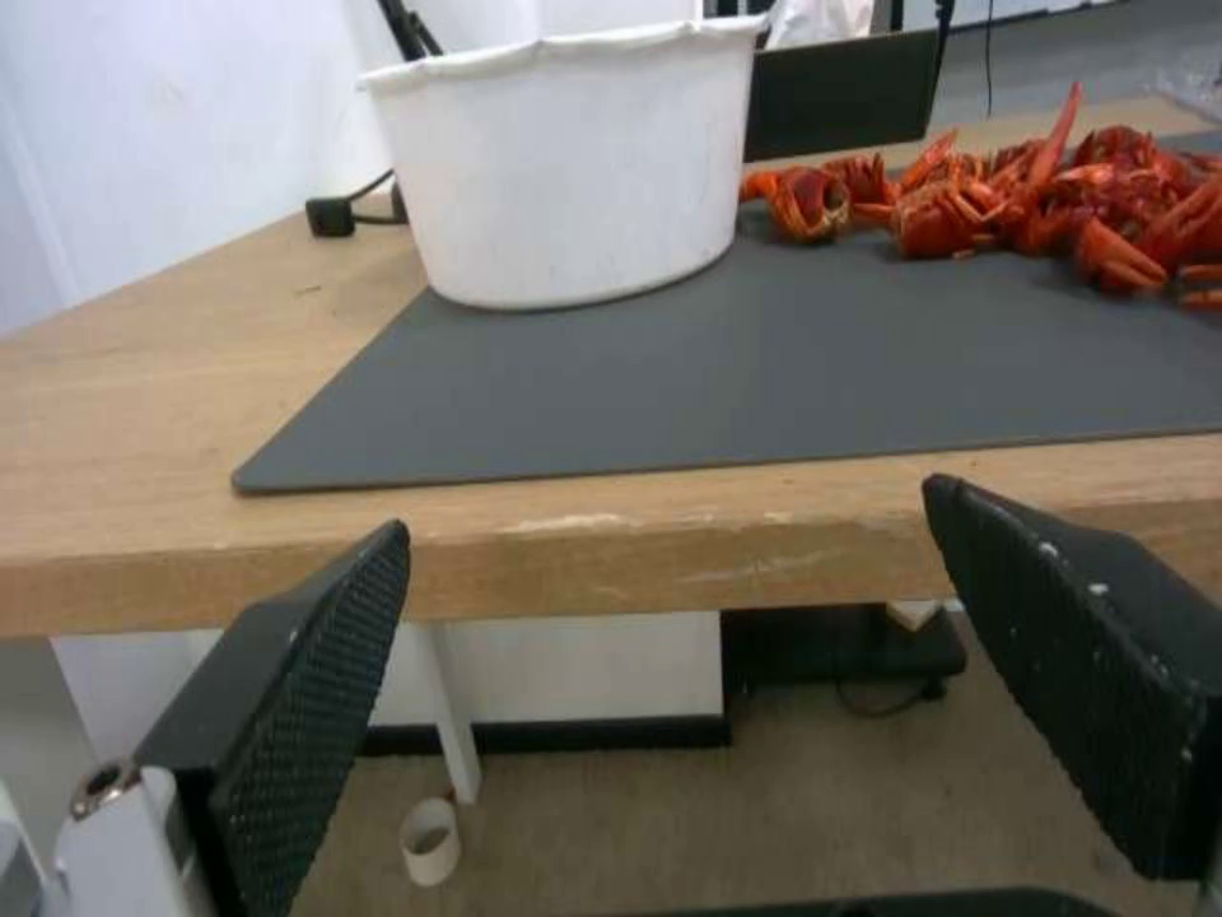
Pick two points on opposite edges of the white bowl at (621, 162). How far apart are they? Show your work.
Actual size ~ 17.7 cm
Opposite edges: (403, 193), (742, 145)
Apparent size = sqrt((742 - 403)**2 + (193 - 145)**2) = 342 px
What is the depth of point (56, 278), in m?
0.865
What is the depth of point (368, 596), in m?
0.102
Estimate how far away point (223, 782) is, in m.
0.068
